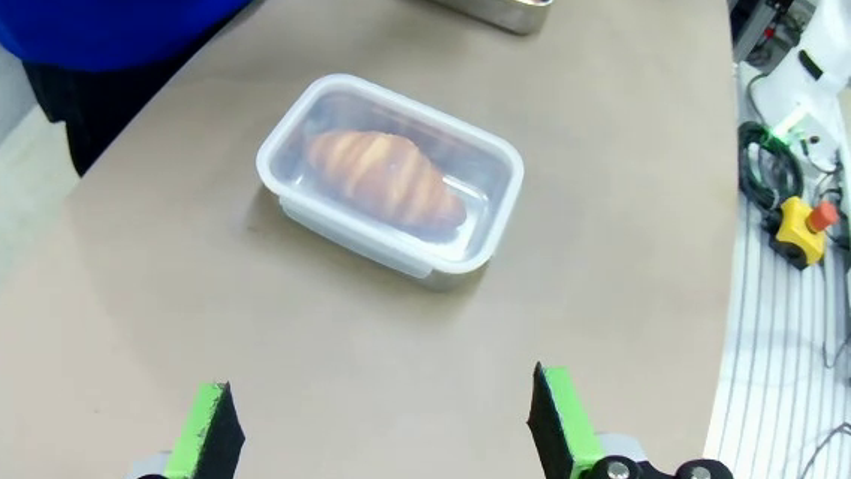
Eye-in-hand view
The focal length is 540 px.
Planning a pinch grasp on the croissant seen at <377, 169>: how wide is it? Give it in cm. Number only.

6.9

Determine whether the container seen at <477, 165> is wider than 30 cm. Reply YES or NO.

NO

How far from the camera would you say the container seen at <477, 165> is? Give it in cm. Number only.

44.6

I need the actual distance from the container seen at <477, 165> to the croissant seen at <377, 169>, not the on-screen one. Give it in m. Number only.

0.086

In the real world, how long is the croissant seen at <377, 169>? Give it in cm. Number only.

14.3

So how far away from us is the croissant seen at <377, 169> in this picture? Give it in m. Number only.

0.430

